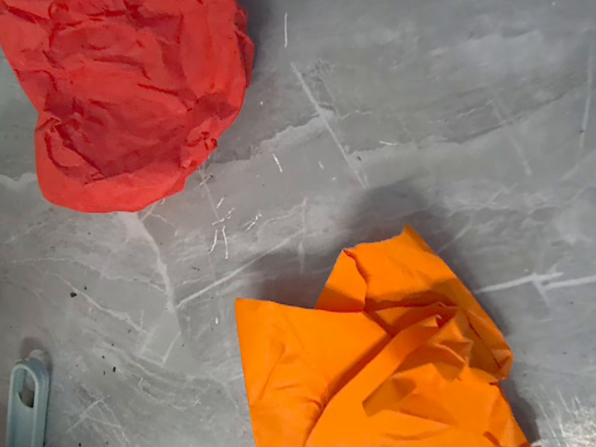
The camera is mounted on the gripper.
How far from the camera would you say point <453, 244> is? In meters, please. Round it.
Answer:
~0.18 m.
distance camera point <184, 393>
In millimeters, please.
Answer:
~236 mm.
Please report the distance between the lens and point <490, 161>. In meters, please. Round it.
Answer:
~0.18 m.
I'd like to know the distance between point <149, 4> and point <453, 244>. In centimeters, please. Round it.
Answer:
~14 cm.
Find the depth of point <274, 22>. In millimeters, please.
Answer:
~191 mm.
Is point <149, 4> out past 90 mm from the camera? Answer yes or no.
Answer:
Yes.
